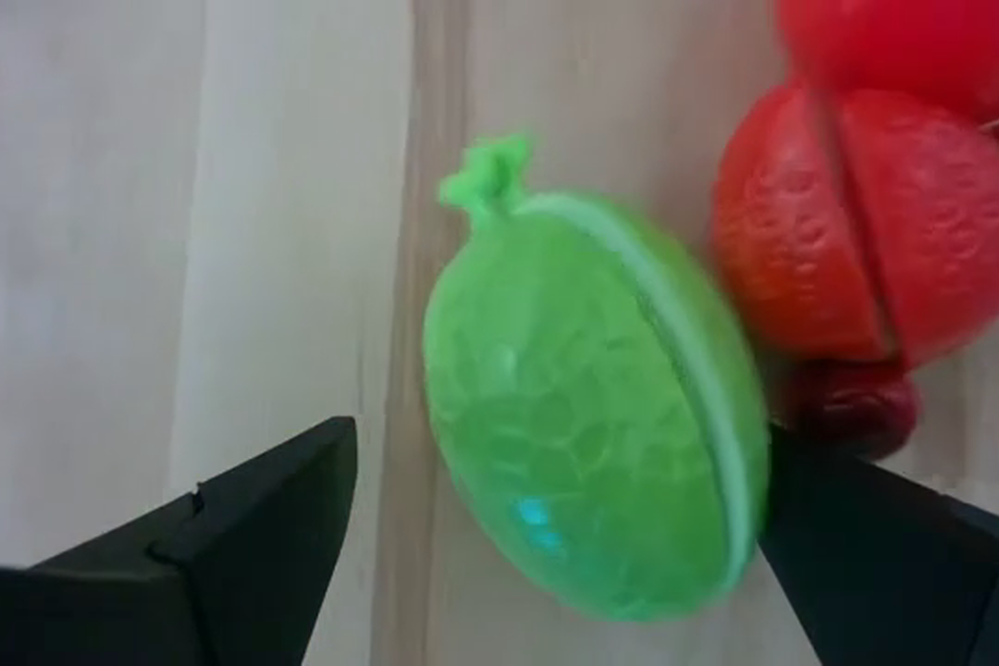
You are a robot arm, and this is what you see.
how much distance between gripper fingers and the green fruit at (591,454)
0.024 m
